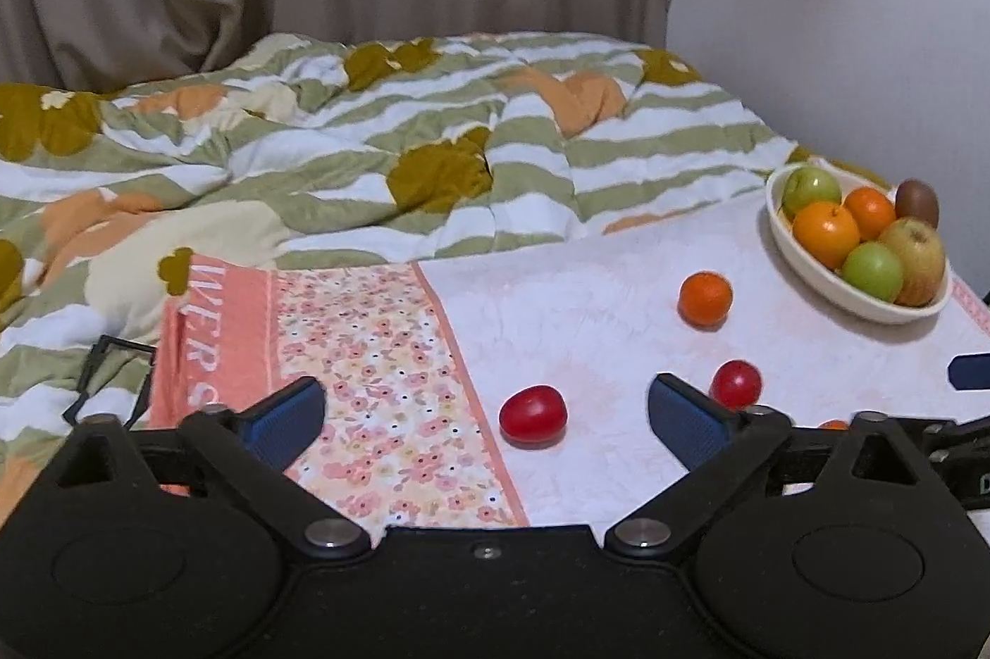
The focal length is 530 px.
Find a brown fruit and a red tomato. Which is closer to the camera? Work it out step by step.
Brown fruit: at (916, 198), depth ~ 35.6 cm
Red tomato: at (532, 417), depth ~ 26.1 cm
Comparison: 26.1 < 35.6
Closer to the camera: red tomato
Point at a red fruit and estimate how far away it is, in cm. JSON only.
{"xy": [735, 386], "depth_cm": 27.2}
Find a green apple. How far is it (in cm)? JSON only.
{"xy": [873, 268], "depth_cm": 31.2}
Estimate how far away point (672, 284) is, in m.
0.363
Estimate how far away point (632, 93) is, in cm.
101.5
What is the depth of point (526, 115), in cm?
83.5
